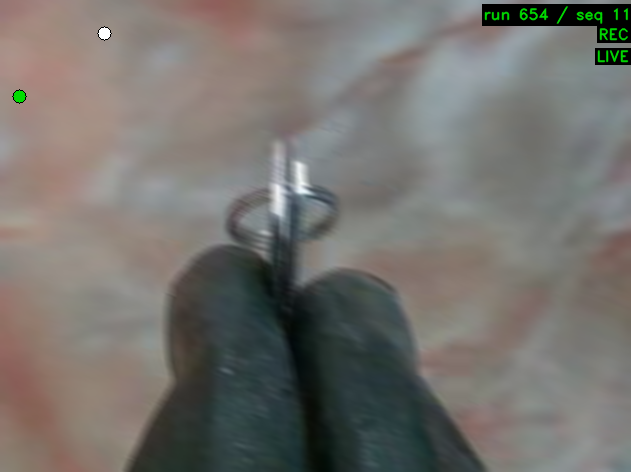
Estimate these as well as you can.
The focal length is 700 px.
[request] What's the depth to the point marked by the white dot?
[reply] Its depth is about 0.235 m.
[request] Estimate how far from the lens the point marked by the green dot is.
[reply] I'd estimate 0.223 m.
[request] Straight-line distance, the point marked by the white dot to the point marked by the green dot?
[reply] Just about 0.037 m.
